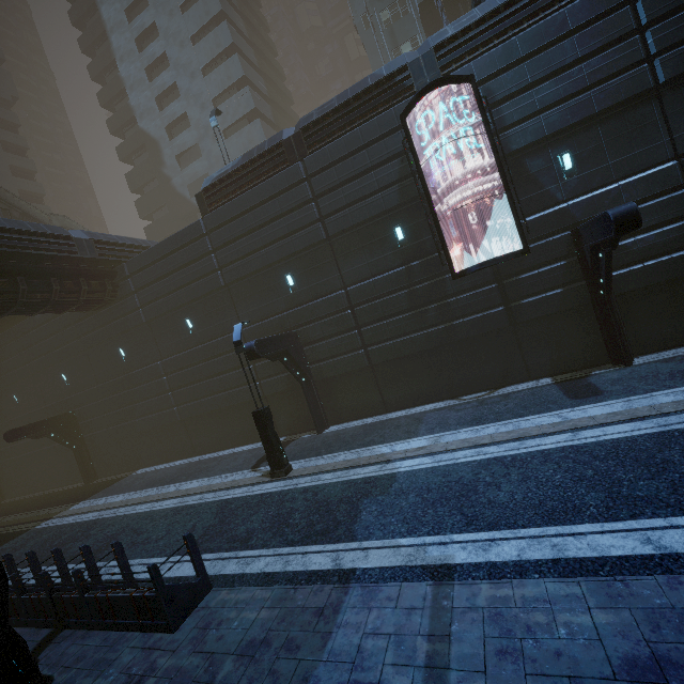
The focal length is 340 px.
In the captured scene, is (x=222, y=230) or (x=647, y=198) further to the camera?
(x=222, y=230)

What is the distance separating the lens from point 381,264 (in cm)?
1471

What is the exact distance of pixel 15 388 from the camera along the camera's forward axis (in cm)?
2531

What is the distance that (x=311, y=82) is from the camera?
200 ft

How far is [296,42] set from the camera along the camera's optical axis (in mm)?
60969

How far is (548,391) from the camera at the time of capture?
11.6 m

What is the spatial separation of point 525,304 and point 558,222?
3.00 m

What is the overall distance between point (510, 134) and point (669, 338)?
8.97 m

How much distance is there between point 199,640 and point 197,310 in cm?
1538

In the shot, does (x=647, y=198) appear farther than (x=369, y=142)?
No

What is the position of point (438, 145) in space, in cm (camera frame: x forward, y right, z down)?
(1309, 370, -751)

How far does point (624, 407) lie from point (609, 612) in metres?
6.48

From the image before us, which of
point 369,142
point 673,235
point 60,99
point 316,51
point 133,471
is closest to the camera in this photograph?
point 673,235

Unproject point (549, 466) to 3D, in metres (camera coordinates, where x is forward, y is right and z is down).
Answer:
(7.34, 4.46, 2.67)

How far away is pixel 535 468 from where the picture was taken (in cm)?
743

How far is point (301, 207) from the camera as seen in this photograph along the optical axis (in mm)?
15586

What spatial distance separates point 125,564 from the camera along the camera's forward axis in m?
7.83

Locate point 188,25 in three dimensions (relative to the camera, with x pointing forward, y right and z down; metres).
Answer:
(31.62, -14.18, -29.30)

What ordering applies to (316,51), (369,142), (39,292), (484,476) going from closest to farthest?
(484,476) < (369,142) < (39,292) < (316,51)

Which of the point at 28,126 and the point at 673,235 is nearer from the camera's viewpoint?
the point at 673,235

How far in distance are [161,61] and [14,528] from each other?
40707 mm

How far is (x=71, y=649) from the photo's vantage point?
21.9ft

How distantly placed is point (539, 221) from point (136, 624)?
15784 millimetres
